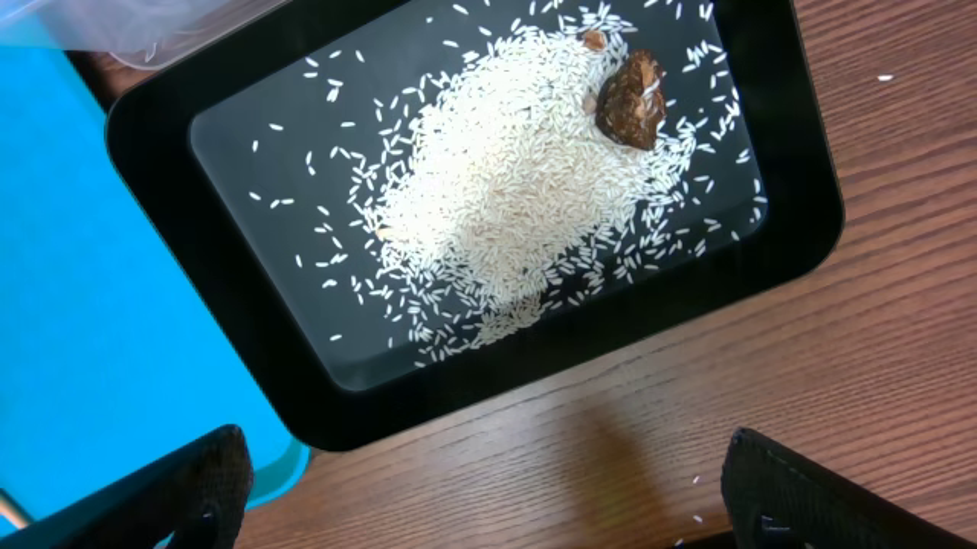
To get the black tray at (344, 406) over to the small brown food scrap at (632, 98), would it have to go right or left in the image?
Answer:
Right.
Does the small brown food scrap need to move down or up in the image so that it reaches the black tray at (344, 406)?
Answer:
Down.
Would the gripper, opening to 1.2 centimetres, be too small for the small brown food scrap? Write 1 for yes and 0 for no.
Answer:
1
